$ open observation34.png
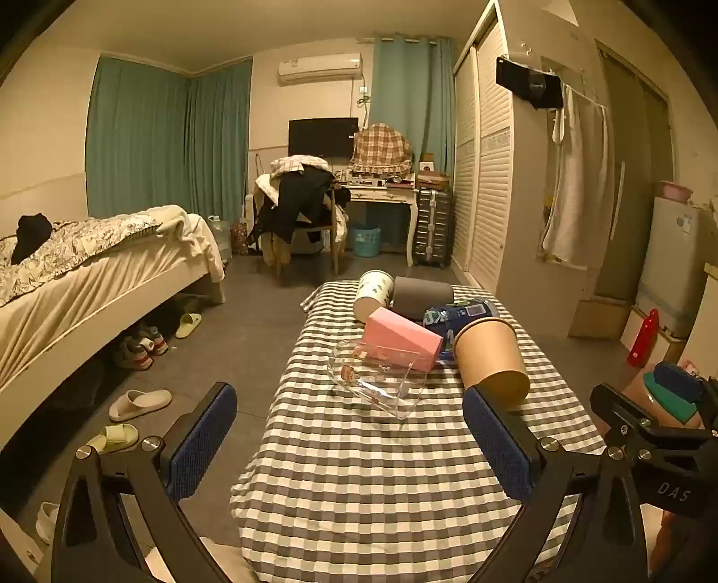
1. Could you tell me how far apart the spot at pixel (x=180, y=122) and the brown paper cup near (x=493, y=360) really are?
3.937 m
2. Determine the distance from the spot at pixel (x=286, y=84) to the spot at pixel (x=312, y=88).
0.325 m
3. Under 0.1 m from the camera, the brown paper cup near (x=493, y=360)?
nope
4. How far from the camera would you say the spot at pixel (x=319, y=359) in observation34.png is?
0.369 m
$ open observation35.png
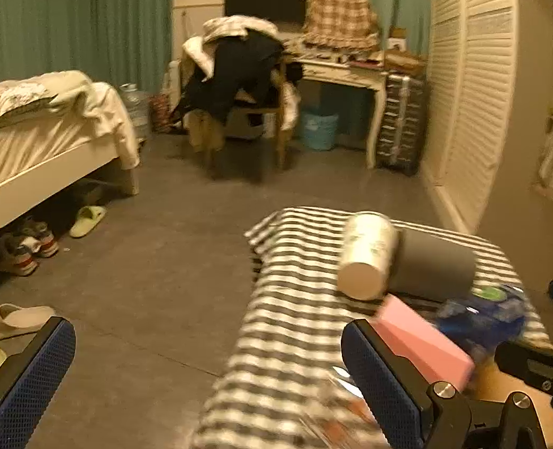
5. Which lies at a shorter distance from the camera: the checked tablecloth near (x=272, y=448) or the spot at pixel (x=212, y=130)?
the checked tablecloth near (x=272, y=448)
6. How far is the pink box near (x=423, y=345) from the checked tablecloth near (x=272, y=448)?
0.135 m
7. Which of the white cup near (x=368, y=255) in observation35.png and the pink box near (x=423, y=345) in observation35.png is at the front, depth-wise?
the pink box
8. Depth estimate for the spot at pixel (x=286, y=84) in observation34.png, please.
2.255 m
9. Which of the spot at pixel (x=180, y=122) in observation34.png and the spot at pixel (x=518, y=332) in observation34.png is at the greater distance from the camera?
the spot at pixel (x=180, y=122) in observation34.png
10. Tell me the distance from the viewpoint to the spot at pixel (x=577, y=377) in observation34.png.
1.003 m
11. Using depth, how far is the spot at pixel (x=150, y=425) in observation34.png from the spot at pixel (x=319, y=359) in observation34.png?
0.870 m
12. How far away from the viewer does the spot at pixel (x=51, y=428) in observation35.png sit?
0.525 m
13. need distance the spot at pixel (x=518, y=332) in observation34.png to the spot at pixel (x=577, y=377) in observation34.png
1.069 m
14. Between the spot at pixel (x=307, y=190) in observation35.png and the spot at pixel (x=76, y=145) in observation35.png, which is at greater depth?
the spot at pixel (x=307, y=190) in observation35.png
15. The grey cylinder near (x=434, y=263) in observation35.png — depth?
0.320 m
